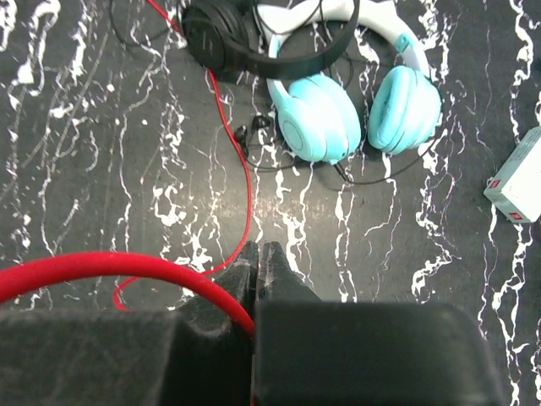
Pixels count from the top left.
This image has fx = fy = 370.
What's the camera's distance to the surface at (432, 165)? I need it in centimetres. Return JSON.
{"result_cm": 43.2}
Which of the surface at (516, 52) or the surface at (129, 303) is the shorter distance from the camera? Return JSON.
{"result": "surface at (129, 303)"}
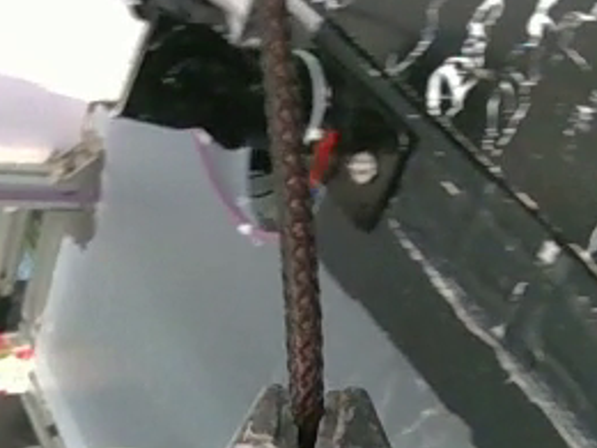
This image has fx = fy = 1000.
What's the camera's distance to the surface at (561, 33)? I need it in centimetres. Return JSON.
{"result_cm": 48.1}
Which of the surface at (593, 83) or the surface at (134, 361) is the shorter distance from the camera? Return JSON.
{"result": "surface at (593, 83)"}
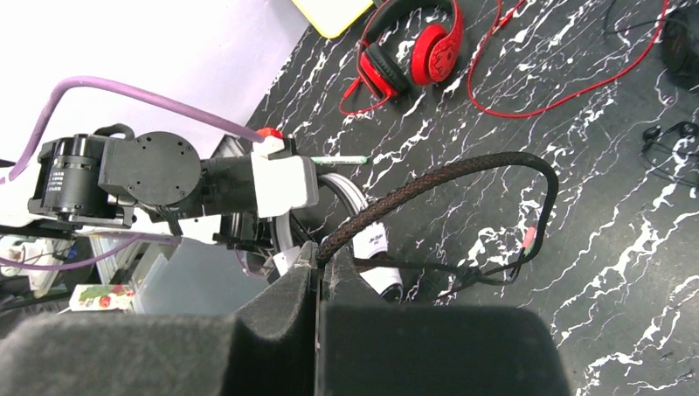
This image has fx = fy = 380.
What's the camera's distance to the surface at (686, 158)? I need it in centimetres. Return JSON.
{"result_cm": 40.6}
Which of the surface at (97, 105) or the surface at (614, 44) is the shorter distance from the camera? Return JSON.
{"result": "surface at (614, 44)"}
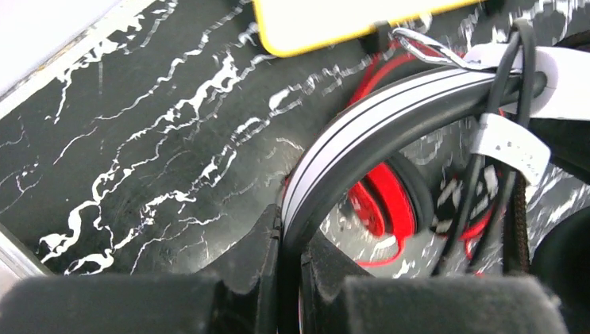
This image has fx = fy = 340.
What's the camera's distance to the surface at (68, 4)? I need it in centimetres. Return JSON.
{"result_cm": 30.8}
Which of the surface at (25, 15) or the surface at (502, 8) is the shorter distance from the camera? Return JSON.
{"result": "surface at (25, 15)"}
